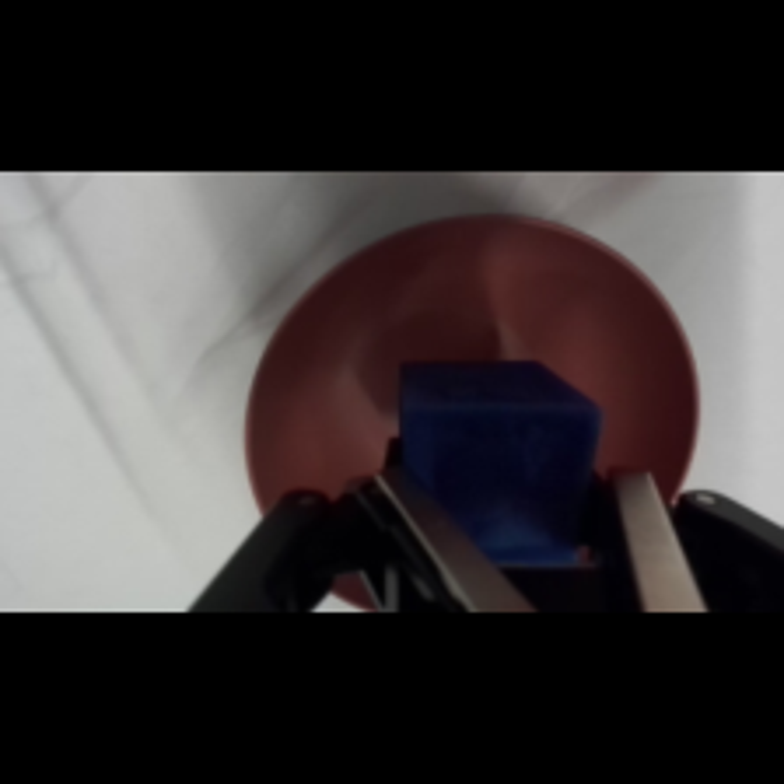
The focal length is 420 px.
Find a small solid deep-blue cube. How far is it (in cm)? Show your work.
Location: (509, 449)
Endpoints: (404, 463), (593, 463)
Apparent size = 593 − 404 = 189 px
Actual size ≈ 5.3 cm
Distance = focal length × actual size ÷ apparent size = 420 × 5.3 ÷ 189 = 11.8 cm
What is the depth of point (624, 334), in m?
0.173
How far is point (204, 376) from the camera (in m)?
0.210
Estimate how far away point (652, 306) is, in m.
0.150
